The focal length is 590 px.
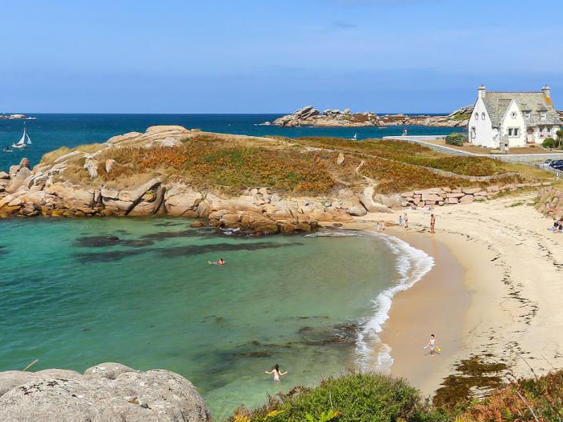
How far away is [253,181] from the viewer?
54135 millimetres

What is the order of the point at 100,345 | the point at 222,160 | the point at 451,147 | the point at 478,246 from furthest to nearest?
the point at 451,147 > the point at 222,160 > the point at 478,246 > the point at 100,345

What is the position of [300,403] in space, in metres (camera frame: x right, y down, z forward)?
(0.38, 3.88, 11.76)

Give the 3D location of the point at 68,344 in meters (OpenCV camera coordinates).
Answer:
(-8.01, 5.02, 21.87)

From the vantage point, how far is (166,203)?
2057 inches

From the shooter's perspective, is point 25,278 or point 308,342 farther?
point 25,278

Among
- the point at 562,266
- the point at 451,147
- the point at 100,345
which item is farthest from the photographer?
the point at 451,147

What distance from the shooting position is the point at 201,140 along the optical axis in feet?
209

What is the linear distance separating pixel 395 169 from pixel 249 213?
1785 centimetres

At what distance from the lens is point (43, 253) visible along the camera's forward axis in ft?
122

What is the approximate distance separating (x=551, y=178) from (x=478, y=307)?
31735mm

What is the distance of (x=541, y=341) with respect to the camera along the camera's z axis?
21.0m

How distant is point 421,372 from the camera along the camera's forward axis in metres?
19.4

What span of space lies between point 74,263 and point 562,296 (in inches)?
1024

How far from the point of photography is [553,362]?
19.1 metres

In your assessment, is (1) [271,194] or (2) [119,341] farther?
(1) [271,194]

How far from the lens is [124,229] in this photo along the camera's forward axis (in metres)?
45.0

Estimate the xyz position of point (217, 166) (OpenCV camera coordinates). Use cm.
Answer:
(-623, -429, 5650)

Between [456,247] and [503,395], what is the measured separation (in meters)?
27.7

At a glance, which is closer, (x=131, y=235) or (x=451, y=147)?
(x=131, y=235)

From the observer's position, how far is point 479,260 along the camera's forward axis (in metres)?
33.7

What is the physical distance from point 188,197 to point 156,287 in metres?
22.9

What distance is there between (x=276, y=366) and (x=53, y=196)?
39.2m
